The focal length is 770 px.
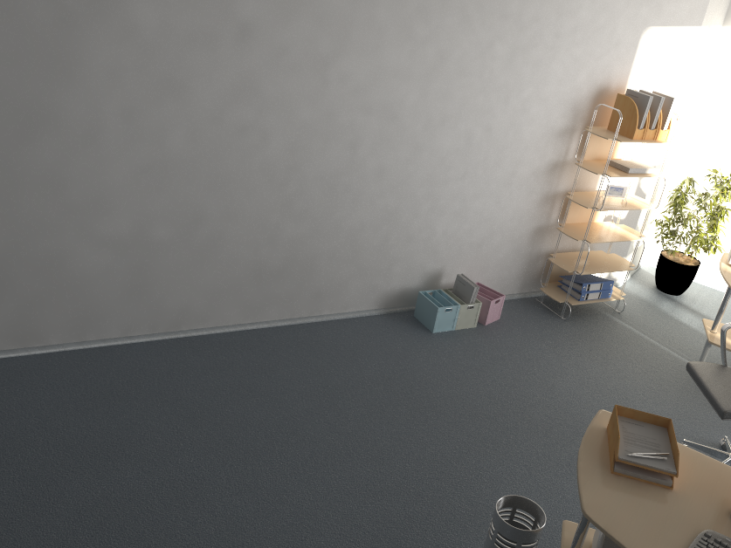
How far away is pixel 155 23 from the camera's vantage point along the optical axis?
12.5 feet

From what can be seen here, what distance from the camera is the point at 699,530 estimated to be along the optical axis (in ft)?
8.63

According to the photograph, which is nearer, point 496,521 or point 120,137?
point 496,521

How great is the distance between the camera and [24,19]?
3.54m

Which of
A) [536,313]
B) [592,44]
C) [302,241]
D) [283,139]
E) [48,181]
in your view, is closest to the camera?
[48,181]

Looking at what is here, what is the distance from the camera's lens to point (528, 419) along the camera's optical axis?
443 cm

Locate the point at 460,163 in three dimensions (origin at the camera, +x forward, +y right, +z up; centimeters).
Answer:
(512, 63, 73)

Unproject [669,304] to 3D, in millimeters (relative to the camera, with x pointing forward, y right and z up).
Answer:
(6330, 2505, -248)

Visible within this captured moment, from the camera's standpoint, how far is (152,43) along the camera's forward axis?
3.85 m

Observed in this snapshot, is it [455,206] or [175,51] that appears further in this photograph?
[455,206]

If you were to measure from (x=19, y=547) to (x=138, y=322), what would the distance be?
166cm

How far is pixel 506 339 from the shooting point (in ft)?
17.4

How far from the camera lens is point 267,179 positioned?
4491mm

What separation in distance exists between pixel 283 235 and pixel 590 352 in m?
2.28

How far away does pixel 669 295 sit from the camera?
651 cm

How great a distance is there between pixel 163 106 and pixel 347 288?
173 cm

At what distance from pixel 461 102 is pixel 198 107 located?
1706 mm

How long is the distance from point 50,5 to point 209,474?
2.27 meters

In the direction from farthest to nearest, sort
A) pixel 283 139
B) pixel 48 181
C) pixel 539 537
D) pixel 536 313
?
pixel 536 313 → pixel 283 139 → pixel 48 181 → pixel 539 537

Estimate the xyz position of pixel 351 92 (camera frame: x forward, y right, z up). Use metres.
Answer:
(4.50, -0.08, 1.05)

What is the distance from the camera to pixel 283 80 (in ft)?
14.0

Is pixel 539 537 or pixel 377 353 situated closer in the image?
pixel 539 537

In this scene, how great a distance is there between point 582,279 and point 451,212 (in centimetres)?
130
